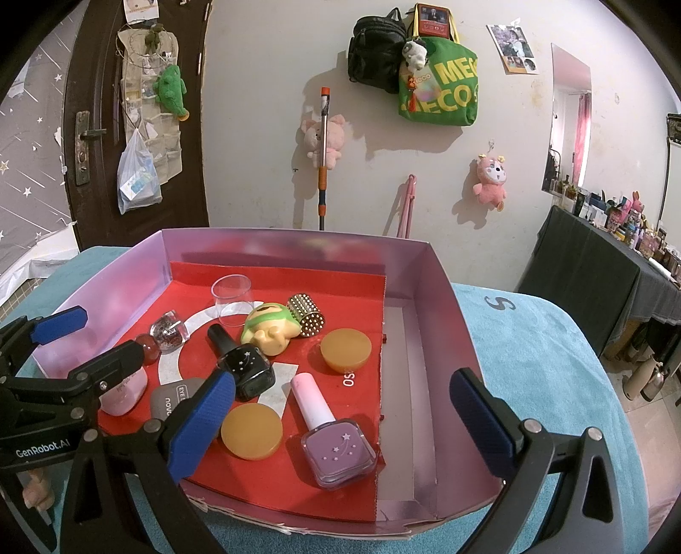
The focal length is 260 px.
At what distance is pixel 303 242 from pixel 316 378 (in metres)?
0.137

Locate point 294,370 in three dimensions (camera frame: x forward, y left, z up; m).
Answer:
(0.189, 0.035, -0.057)

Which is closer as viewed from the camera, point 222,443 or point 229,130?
point 222,443

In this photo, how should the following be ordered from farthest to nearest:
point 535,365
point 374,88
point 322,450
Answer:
point 374,88 → point 535,365 → point 322,450

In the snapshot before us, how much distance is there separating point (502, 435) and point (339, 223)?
125.1 cm

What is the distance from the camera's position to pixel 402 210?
1.168 meters

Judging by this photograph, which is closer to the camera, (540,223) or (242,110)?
(242,110)

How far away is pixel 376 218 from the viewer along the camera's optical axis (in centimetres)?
120.7

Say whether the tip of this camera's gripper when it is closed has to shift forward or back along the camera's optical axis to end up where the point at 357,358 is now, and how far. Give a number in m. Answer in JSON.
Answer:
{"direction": "forward", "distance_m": 0.055}

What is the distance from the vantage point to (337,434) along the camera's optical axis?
13.0 centimetres

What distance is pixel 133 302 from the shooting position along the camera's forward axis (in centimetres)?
21.9

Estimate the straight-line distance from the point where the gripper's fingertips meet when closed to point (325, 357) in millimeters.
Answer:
57

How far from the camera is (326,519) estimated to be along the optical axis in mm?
102

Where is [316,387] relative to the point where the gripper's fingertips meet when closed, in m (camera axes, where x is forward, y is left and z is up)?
(0.033, 0.017, -0.023)

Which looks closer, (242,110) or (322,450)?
(322,450)

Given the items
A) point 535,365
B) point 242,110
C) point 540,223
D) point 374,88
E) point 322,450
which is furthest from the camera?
point 540,223

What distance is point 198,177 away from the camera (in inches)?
43.76

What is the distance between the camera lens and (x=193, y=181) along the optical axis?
108.6cm

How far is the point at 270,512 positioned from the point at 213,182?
1.456m

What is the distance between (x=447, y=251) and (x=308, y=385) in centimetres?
126.3

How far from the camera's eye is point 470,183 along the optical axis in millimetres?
1037

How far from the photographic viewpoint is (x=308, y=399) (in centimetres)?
15.3

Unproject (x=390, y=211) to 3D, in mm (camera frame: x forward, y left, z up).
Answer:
(1177, -232, 396)

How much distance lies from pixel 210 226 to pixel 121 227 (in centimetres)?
65.0

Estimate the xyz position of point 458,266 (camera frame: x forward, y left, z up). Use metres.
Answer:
(1.295, -0.629, 0.153)

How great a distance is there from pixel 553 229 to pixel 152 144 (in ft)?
6.172

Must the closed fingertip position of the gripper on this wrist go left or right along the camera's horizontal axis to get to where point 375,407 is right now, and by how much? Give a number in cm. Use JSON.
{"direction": "right", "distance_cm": 2.2}
